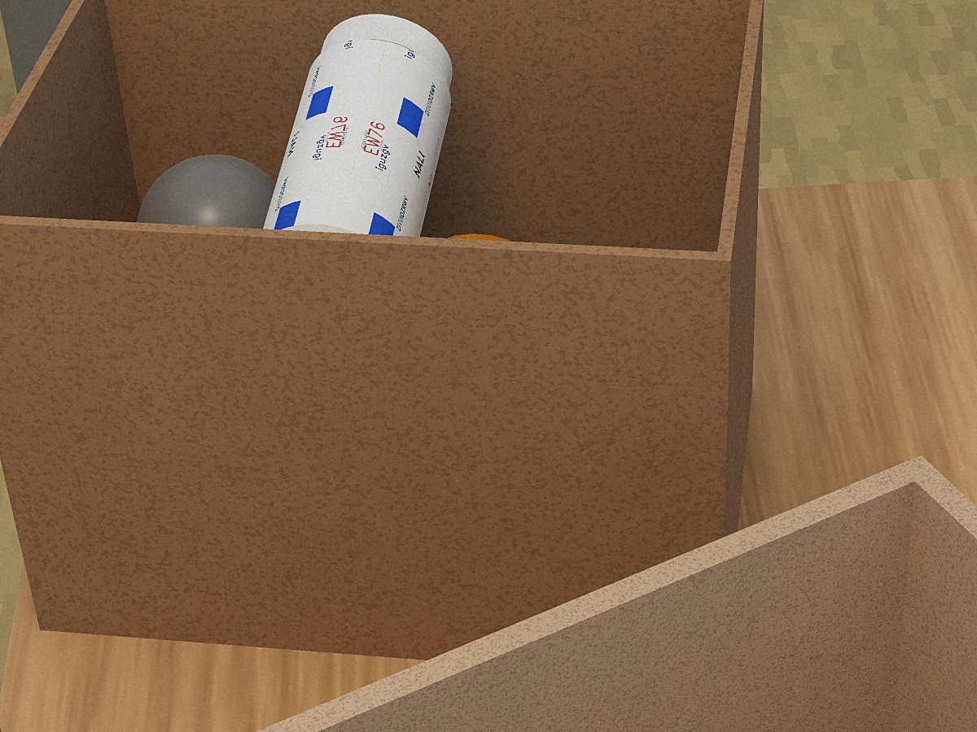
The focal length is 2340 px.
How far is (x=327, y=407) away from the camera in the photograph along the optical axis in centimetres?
92.6

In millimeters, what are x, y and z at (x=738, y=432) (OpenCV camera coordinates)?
(108, 29, 1012)

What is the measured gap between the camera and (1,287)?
2.995 feet

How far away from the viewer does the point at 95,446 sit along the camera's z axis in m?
0.958

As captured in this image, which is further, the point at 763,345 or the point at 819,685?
the point at 763,345

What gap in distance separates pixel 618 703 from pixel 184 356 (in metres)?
0.230

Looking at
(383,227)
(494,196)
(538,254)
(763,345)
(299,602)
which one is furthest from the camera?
(763,345)

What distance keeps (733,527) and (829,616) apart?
0.174m

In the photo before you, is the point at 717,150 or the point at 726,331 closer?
the point at 726,331

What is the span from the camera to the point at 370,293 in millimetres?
887

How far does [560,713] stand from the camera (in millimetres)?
803

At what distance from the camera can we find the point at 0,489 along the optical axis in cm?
240.3

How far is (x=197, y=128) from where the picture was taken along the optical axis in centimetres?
109.1

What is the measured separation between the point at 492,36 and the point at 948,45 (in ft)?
6.775

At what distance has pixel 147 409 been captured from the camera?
3.087 ft

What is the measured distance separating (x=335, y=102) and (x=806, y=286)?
0.344 m

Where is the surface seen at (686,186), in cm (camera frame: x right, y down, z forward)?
(9.0, -8.2, 106.9)
